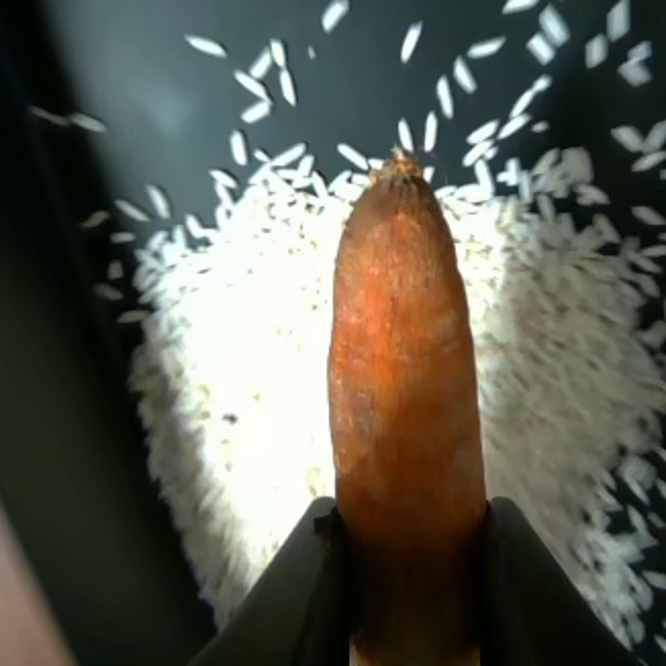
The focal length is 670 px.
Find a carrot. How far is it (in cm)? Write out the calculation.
Location: (405, 413)
Endpoints: (329, 416), (476, 404)
Size in the image = sqrt((476 - 329)^2 + (416 - 404)^2) = 147 px
Real size ≈ 1.8 cm
Distance = focal length * real size / size in the image = 670 * 1.8 / 147 = 8.2 cm
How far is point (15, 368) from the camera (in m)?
0.130
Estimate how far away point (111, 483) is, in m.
0.149
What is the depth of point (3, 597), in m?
0.173
